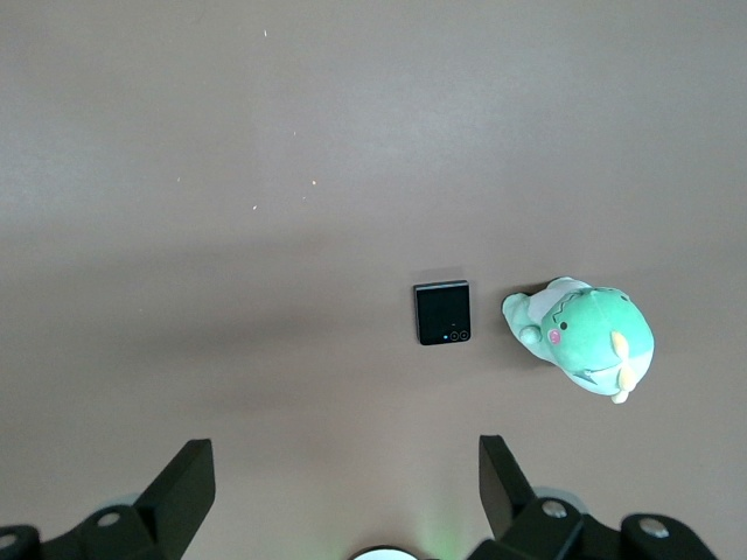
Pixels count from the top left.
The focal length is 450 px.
axial distance tip to the plush dinosaur:
27 cm
the plush dinosaur left-right relation to gripper:
Right
